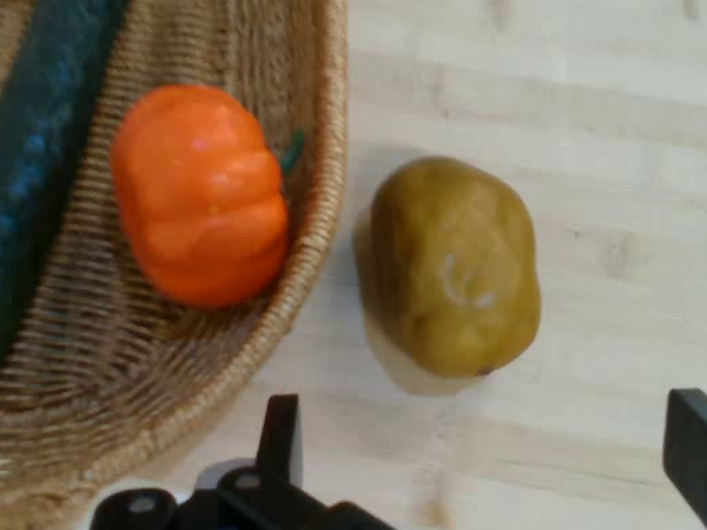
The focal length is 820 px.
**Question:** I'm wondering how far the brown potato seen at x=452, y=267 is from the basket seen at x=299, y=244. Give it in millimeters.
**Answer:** 62 millimeters

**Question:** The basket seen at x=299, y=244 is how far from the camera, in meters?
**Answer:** 0.283 meters

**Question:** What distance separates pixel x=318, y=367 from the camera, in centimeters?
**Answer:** 34.6 centimeters

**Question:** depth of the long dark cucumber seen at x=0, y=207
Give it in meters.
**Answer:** 0.301 meters

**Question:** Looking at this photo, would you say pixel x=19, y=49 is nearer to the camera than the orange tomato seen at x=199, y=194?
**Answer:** No

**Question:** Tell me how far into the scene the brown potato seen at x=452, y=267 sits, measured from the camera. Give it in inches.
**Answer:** 12.1 inches

